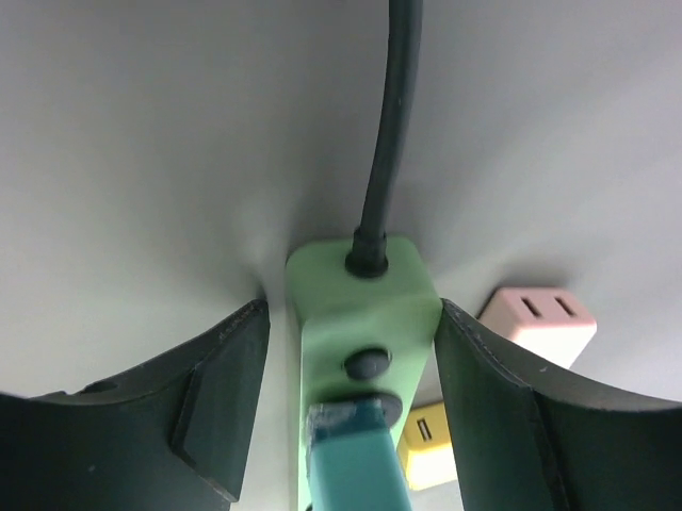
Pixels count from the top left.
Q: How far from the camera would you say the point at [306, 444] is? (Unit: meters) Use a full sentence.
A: In this image, the depth of the point at [306, 444] is roughly 0.151 m.
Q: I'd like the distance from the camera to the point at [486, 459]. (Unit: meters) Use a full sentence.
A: Along the camera's viewing axis, the point at [486, 459] is 0.091 m out.
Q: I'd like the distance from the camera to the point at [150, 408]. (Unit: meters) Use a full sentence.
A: Along the camera's viewing axis, the point at [150, 408] is 0.064 m out.
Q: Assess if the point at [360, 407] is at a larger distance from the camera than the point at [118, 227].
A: Yes.
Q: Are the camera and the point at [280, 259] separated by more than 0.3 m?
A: No.
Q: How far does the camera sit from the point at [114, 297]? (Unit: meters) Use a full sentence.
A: As far as I can tell, the point at [114, 297] is 0.131 m from the camera.
